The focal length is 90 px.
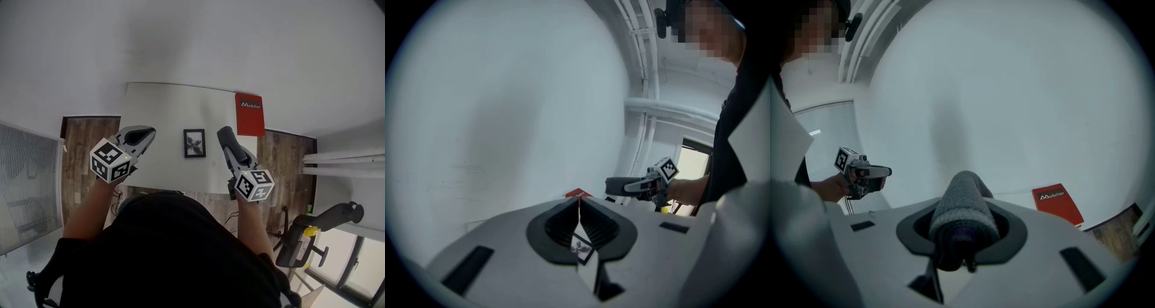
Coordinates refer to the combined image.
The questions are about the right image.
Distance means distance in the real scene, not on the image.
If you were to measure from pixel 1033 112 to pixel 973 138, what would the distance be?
31.6 centimetres

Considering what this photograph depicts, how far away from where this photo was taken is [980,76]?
360 mm

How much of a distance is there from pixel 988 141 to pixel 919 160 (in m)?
0.581

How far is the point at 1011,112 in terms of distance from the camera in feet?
1.189

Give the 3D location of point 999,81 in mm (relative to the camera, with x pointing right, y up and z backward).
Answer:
(166, 324, -335)

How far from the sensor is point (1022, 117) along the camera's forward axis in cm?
34.7

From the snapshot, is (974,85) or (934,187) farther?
(934,187)

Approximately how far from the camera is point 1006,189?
1.604 ft

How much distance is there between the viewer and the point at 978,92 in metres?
0.393

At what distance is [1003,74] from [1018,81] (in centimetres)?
7.5

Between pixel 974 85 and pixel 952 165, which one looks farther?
pixel 952 165

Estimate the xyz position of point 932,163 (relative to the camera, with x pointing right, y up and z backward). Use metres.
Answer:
(-0.230, -0.086, -0.665)

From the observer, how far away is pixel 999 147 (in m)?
0.437

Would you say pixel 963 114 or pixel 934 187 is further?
pixel 934 187

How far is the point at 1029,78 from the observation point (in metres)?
0.275

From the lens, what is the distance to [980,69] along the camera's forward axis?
0.345 metres

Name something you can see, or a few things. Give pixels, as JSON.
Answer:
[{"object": "cloth", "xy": [964, 207]}]

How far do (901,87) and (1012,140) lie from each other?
92.6cm
